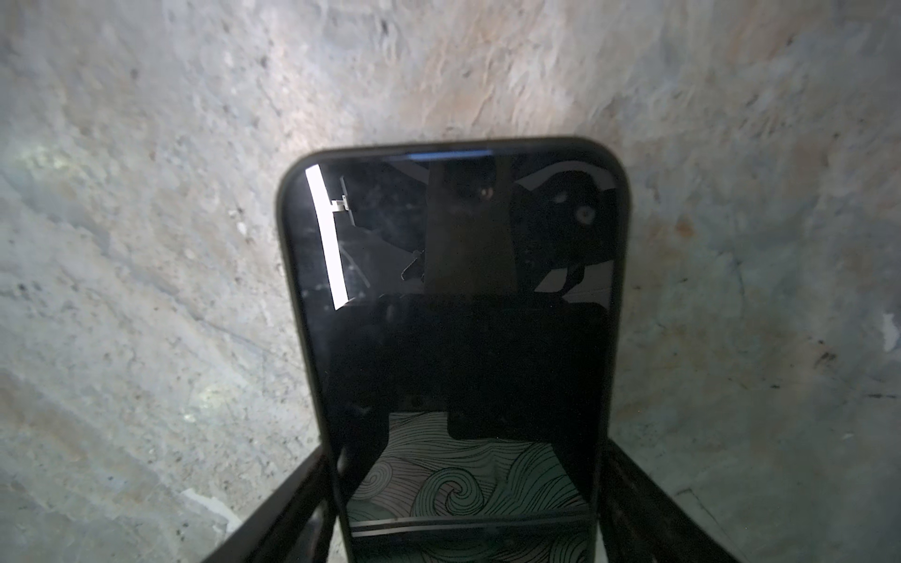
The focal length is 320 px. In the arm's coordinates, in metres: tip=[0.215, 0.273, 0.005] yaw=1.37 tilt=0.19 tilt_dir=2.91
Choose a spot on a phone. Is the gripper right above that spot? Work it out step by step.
Phone: at (470, 489)
Going straight down, the gripper lands at: (459, 458)
Gap right in the picture ≈ 0.003 m
Gap up in the picture ≈ -0.001 m
Picture right, in the arm's axes = (cos(yaw), sin(yaw)) = (cos(1.37), sin(1.37)) = (0.199, 0.980)
Picture up, in the arm's axes = (-sin(yaw), cos(yaw)) = (-0.980, 0.199)
Move = gap right * picture right + gap up * picture up = 0.003 * (0.199, 0.980) + (-0.001) * (-0.980, 0.199) = (0.002, 0.003) m
Target = tip + move = (0.215, 0.273) + (0.002, 0.003) = (0.217, 0.276) m
Length of the move = sqrt(0.002^2 + 0.003^2) = 0.004 m
Lined up (within 0.02 m)? 0.004 < 0.02, so yes
